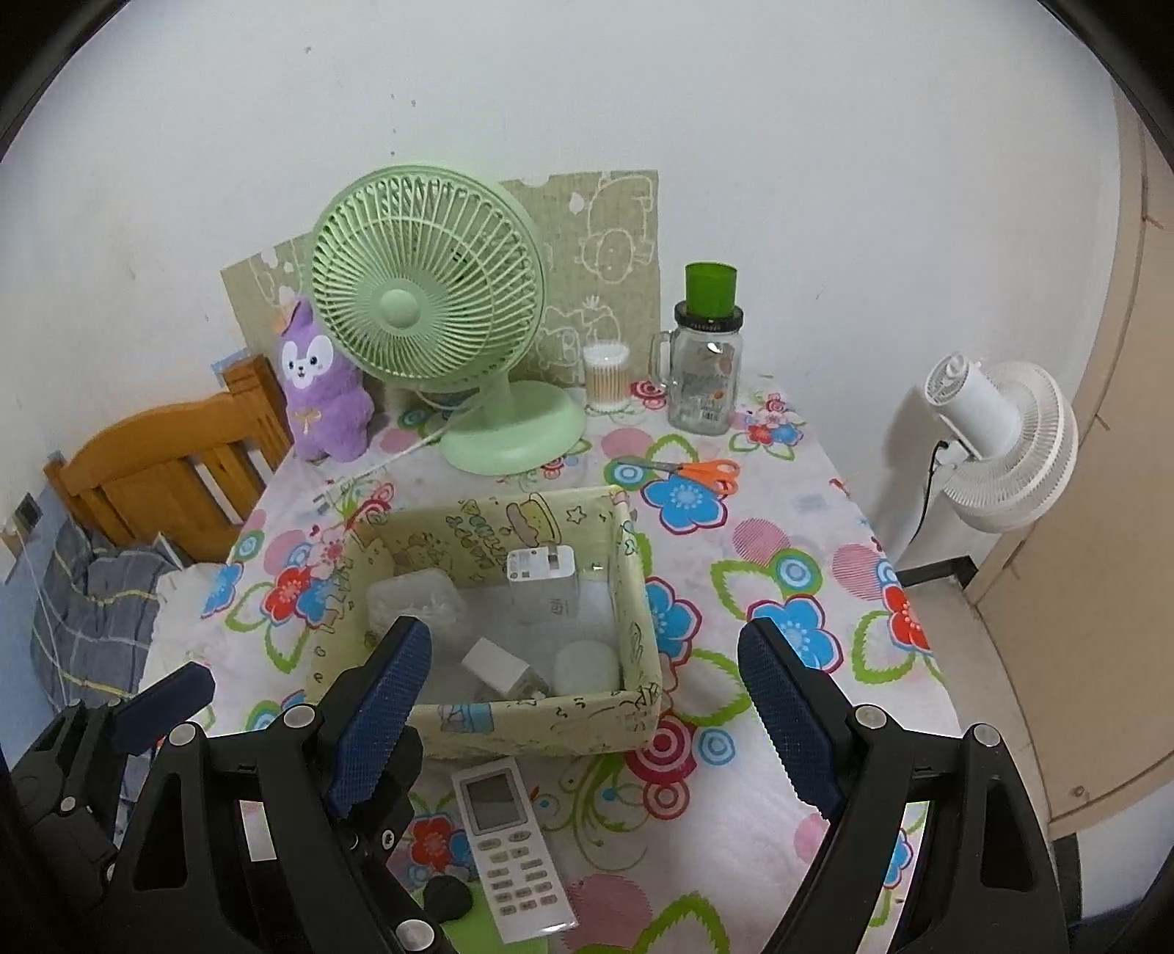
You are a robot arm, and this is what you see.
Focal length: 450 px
Sweeping your gaze down the frame from its upper edge, which would you notice first, the white remote control or the white power adapter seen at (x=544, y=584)?
Answer: The white power adapter.
Suppose the white remote control and the white power adapter were aligned directly in front of the lens, one behind the other. Which would hide the other, the white remote control or the white power adapter?
Answer: The white remote control.
